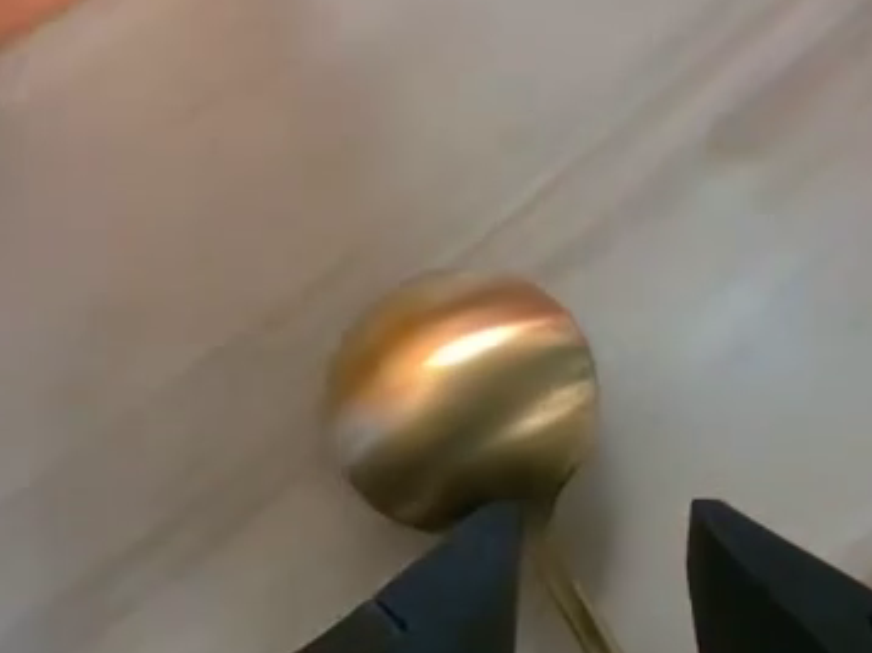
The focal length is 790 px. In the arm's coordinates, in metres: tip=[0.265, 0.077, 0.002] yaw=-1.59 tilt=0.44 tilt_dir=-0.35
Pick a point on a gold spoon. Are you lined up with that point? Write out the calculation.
Gold spoon: pixel (464, 393)
Going straight down, the gripper lands at: (591, 528)
Error right in the image ≈ -0.020 m
Error up in the image ≈ 0.021 m
Image right, in the arm's axes = (cos(yaw), sin(yaw)) = (cos(-1.59), sin(-1.59)) = (-0.019, -1.000)
Image up, in the arm's axes = (-sin(yaw), cos(yaw)) = (1.000, -0.019)
Move = error right * image right + error up * image up = -0.020 * (-0.019, -1.000) + 0.021 * (1.000, -0.019) = (0.021, 0.020) m
Target = tip + move = (0.265, 0.077) + (0.021, 0.020) = (0.286, 0.097) m
Distance to move = sqrt(0.021^2 + 0.020^2) = 0.029 m
Lined up (within 0.02 m)? 0.029 >= 0.02, so no
